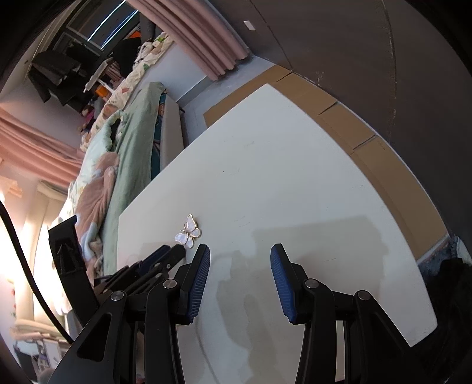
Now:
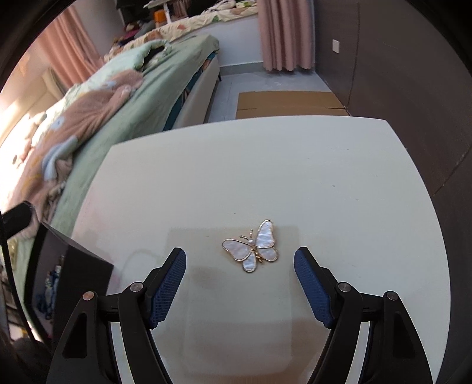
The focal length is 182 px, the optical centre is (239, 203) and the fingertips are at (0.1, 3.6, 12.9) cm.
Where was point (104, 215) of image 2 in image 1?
[134, 260]
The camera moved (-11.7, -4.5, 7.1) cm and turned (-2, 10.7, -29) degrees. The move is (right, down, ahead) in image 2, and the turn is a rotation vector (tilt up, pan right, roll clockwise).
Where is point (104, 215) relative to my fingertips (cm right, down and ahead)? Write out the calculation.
Match in image 1: (134, 260)
Lens distortion: too large to triangulate
Estimated depth ≈ 17.3 cm
Right of the camera ≈ -15.9 cm
Down from the camera ≈ 1.5 cm
Offset = (right, down, depth) − fingertips = (-15.9, 1.5, 17.3) − (0.1, 3.6, 12.9) = (-16.0, -2.1, 4.4) cm
Would the fingertips close on that exact spot? no
